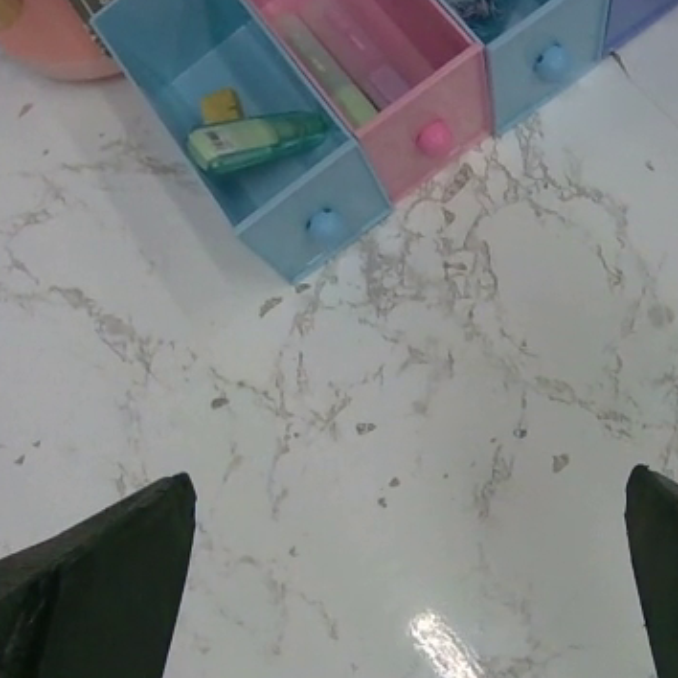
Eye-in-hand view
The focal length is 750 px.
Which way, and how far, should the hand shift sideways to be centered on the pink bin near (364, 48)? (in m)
0.027 m left
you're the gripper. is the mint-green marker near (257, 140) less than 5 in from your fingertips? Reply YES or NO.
NO
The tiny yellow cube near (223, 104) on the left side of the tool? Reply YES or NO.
YES
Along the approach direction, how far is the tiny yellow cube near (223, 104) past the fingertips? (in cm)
33.4 cm
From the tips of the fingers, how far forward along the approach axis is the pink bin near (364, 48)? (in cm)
35.4 cm
